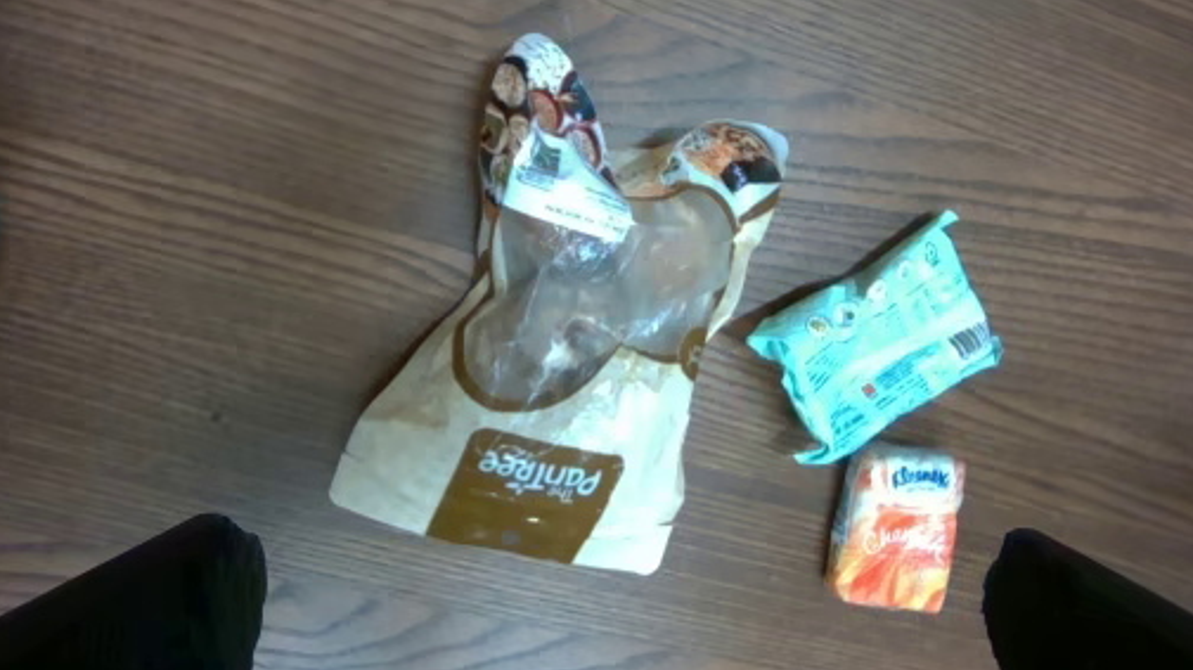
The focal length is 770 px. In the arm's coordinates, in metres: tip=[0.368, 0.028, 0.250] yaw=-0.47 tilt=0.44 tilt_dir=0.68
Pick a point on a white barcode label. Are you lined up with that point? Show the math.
White barcode label: pixel (555, 190)
Where the gripper would land: (512, 344)
Offset right in the picture ~ 0.015 m
Offset up in the picture ~ 0.060 m
Picture right, in the arm's axes = (cos(yaw), sin(yaw)) = (cos(-0.47), sin(-0.47)) = (0.892, -0.453)
Picture up, in the arm's axes = (-sin(yaw), cos(yaw)) = (0.453, 0.892)
Move = offset right * picture right + offset up * picture up = 0.015 * (0.892, -0.453) + 0.060 * (0.453, 0.892) = (0.041, 0.047) m
New position = tip + move = (0.368, 0.028) + (0.041, 0.047) = (0.409, 0.075) m
Length of the move = sqrt(0.041**2 + 0.047**2) = 0.062 m
Lined up (within 0.02 m)? 0.062 >= 0.02, so no
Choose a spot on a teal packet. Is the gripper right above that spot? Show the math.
Teal packet: pixel (881, 339)
Where the gripper would land: (512, 344)
Offset right in the picture ~ 0.168 m
Offset up in the picture ~ -0.002 m
Picture right, in the arm's axes = (cos(yaw), sin(yaw)) = (cos(-0.47), sin(-0.47)) = (0.892, -0.453)
Picture up, in the arm's axes = (-sin(yaw), cos(yaw)) = (0.453, 0.892)
Move = offset right * picture right + offset up * picture up = 0.168 * (0.892, -0.453) + (-0.002) * (0.453, 0.892) = (0.149, -0.078) m
New position = tip + move = (0.368, 0.028) + (0.149, -0.078) = (0.517, -0.050) m
Length of the move = sqrt(0.149**2 + (-0.078)**2) = 0.168 m
Lined up (within 0.02 m)? 0.168 >= 0.02, so no
